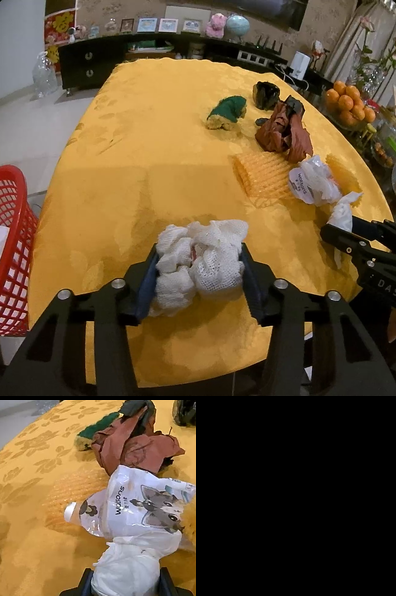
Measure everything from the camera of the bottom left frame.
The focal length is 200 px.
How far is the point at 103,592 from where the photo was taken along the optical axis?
0.317 feet

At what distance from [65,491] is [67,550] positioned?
5.2cm

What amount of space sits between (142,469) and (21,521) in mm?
122

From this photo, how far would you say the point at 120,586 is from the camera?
0.096m

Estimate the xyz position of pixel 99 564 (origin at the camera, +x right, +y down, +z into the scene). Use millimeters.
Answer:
(0, 37, 107)

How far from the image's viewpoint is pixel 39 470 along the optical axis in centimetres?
24.5

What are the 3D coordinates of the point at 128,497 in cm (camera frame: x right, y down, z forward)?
(1.9, 0.0, 12.6)

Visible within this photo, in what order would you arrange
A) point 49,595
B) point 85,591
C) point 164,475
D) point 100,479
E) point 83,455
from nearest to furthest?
point 85,591 < point 49,595 < point 100,479 < point 164,475 < point 83,455

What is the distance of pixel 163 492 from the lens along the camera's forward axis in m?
0.139

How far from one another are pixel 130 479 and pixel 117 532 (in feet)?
0.130

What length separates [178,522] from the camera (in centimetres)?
11.4

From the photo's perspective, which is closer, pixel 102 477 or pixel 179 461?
pixel 102 477

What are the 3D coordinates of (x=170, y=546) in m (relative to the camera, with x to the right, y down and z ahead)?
(0.040, 0.026, 0.104)

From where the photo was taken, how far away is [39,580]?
0.135 meters

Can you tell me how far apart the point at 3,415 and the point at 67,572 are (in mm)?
2796

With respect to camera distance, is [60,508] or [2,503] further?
[2,503]

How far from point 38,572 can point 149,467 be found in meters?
0.119

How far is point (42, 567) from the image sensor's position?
143 millimetres

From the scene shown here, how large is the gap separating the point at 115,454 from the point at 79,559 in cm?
8.3

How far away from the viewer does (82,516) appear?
14.8 cm

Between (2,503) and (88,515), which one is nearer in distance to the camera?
(88,515)

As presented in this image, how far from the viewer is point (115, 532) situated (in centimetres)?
11.2

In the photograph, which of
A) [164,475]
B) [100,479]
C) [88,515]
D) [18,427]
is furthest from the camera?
[18,427]
